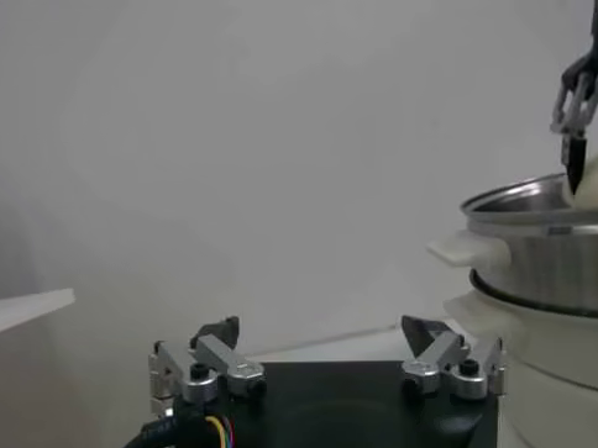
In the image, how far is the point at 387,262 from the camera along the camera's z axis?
27.34 inches

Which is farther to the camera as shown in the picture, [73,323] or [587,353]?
[73,323]

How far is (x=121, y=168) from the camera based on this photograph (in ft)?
2.355

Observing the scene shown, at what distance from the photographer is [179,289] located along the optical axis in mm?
735

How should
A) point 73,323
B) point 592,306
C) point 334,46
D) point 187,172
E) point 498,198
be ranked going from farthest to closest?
point 73,323 → point 187,172 → point 334,46 → point 498,198 → point 592,306

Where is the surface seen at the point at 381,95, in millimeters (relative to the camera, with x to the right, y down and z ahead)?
(133, -208, 659)

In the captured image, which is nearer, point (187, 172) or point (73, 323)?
point (187, 172)

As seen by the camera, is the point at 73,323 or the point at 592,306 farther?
the point at 73,323

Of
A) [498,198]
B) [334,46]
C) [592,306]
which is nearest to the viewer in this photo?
[592,306]

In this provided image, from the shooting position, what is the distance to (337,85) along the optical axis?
2.178 feet

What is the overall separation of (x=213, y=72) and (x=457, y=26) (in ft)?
1.311

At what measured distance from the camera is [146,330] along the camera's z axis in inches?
29.59

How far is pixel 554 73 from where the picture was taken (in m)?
0.630

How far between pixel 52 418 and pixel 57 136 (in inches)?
21.70

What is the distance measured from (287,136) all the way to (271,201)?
0.372 ft

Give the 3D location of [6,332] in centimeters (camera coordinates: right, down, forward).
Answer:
(-56.7, 21.1, 77.9)

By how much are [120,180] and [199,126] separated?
17.5cm

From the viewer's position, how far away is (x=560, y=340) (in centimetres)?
28.6

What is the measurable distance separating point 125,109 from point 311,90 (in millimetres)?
325

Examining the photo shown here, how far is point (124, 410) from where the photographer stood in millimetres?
778

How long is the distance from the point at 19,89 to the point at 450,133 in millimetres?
751

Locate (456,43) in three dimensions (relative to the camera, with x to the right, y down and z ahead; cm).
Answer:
(24.8, -28.4, 63.9)

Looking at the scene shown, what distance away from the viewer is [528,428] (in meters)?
0.338
